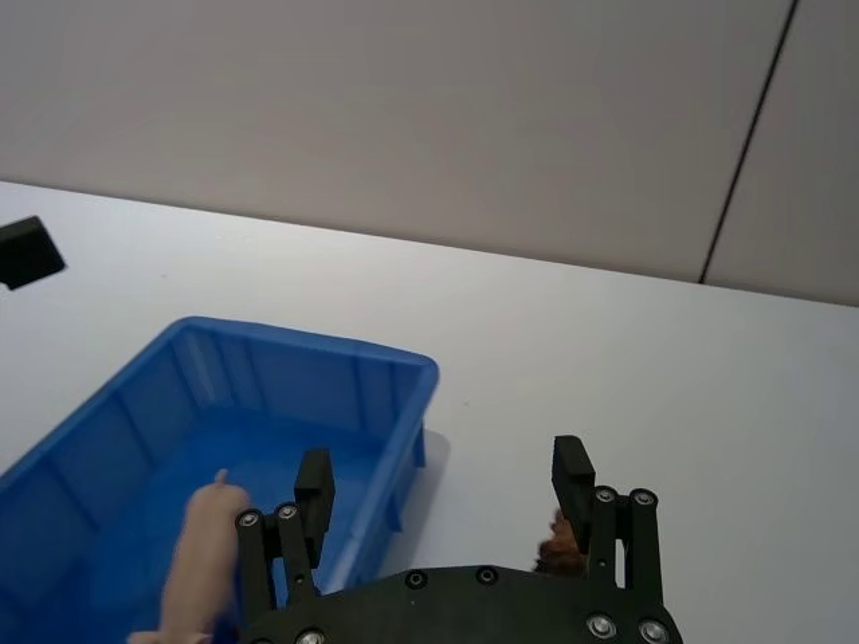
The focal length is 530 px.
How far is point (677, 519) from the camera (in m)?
0.301
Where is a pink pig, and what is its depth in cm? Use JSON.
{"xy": [197, 589], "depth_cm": 22.7}
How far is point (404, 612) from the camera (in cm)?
10.4
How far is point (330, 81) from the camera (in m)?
0.491
